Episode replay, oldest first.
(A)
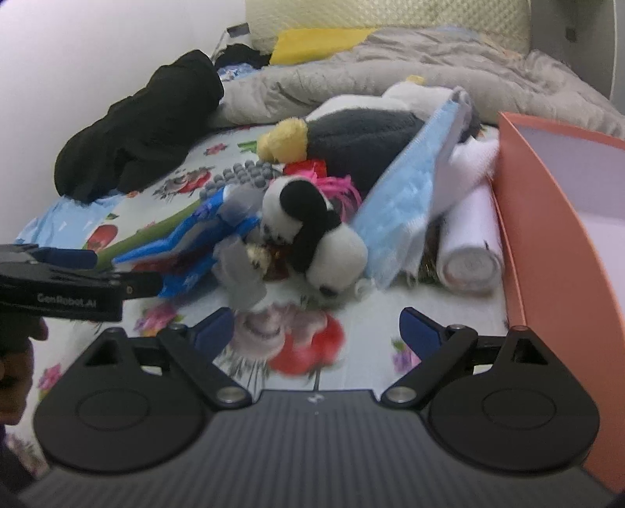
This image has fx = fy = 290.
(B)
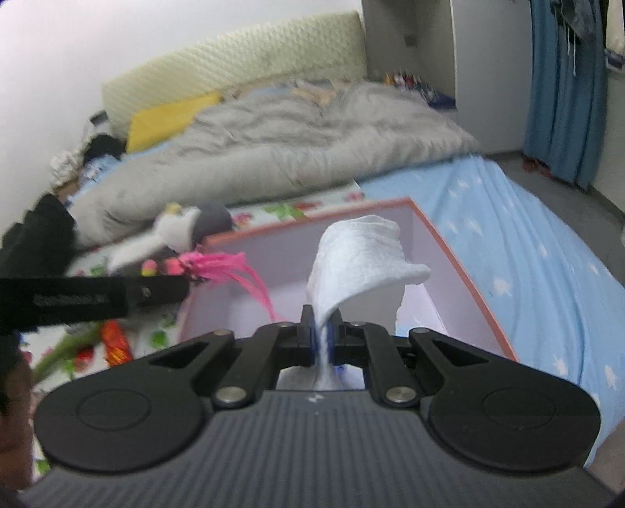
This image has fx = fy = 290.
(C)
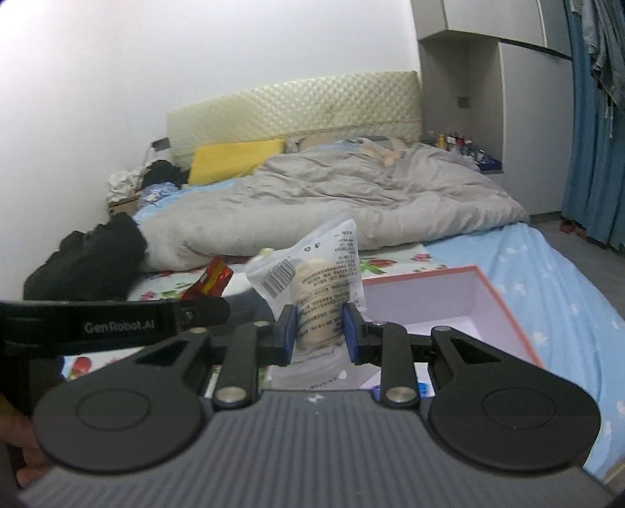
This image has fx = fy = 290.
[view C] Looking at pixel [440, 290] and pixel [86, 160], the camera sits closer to pixel [440, 290].
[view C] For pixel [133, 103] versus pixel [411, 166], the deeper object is pixel [133, 103].
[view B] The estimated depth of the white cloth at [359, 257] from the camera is 14.1 centimetres.
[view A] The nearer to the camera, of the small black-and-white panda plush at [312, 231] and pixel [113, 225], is the small black-and-white panda plush at [312, 231].
